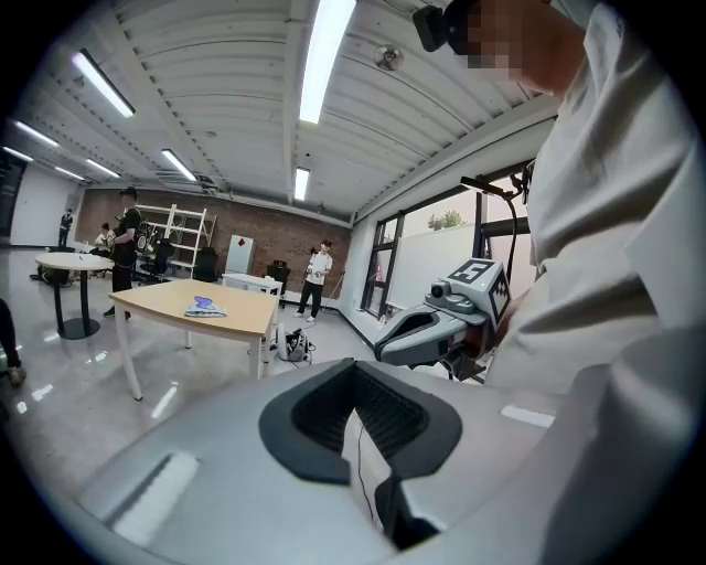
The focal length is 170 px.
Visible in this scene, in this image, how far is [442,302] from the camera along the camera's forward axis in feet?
0.688

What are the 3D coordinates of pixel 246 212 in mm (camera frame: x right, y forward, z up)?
(-2950, 4002, 1909)

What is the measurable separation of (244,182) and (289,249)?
2.197 meters

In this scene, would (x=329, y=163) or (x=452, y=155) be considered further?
(x=329, y=163)

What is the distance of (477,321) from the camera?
0.511 ft

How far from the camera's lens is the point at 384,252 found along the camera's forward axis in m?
3.784

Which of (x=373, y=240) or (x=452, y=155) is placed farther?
(x=373, y=240)

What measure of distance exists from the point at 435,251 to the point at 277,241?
157.48 inches

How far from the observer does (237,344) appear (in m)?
1.845

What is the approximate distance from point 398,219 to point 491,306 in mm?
3413

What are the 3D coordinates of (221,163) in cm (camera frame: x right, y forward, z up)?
(-281.7, 257.6, 251.6)

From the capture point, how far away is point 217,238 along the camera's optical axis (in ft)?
12.481

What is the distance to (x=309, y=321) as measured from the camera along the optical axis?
11.702 ft

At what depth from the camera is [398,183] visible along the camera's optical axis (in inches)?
102.81

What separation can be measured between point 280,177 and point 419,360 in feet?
13.561

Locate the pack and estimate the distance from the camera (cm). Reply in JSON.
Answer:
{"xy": [205, 309], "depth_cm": 71.5}

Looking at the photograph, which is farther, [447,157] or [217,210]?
[217,210]

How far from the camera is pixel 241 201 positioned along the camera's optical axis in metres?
3.687
